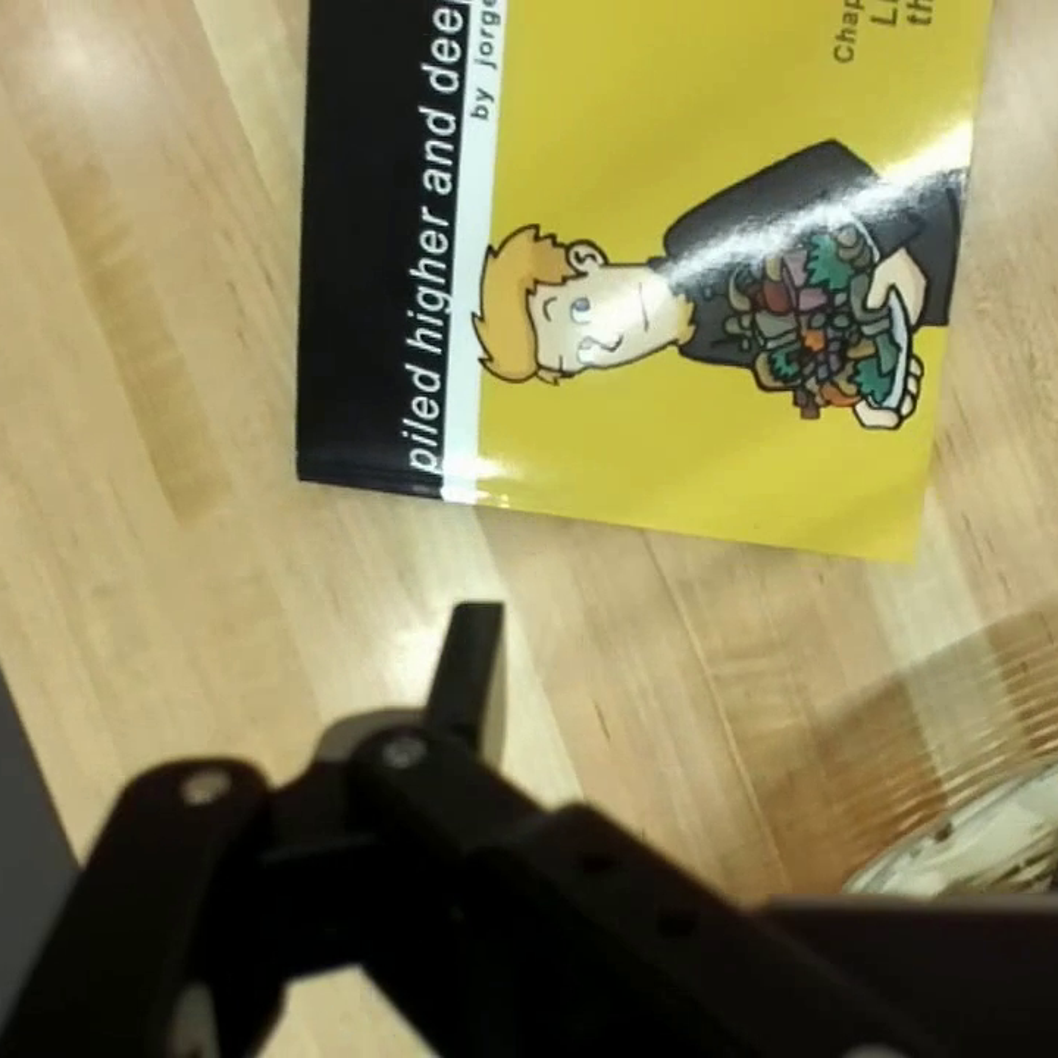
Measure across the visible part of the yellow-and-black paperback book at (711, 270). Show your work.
True size ≈ 19.1 cm
Endpoints: (301, 254), (953, 280)
Size in pixels = sqrt((953 - 301)^2 + (280 - 254)^2) = 653 px
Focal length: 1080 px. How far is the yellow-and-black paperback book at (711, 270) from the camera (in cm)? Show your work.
Distance from the camera = focal length * true size / size in pixels = 1080 * 19.1 / 653 = 31.6 cm
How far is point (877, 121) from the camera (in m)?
0.279
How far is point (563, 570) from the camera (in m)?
0.337
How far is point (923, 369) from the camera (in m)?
0.285
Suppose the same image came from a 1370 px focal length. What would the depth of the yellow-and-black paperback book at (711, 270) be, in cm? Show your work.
Distance from the camera = focal length * true size / size in pixels = 1370 * 19.1 / 653 = 40.1 cm
